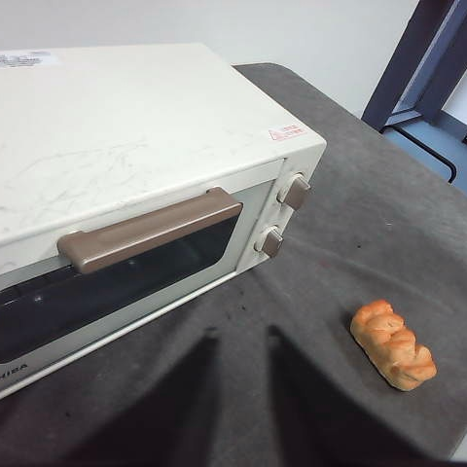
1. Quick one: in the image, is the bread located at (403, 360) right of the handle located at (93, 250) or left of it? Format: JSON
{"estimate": "right"}
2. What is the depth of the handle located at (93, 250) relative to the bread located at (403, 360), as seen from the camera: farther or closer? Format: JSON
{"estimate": "closer"}
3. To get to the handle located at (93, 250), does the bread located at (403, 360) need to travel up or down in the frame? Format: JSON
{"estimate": "up"}
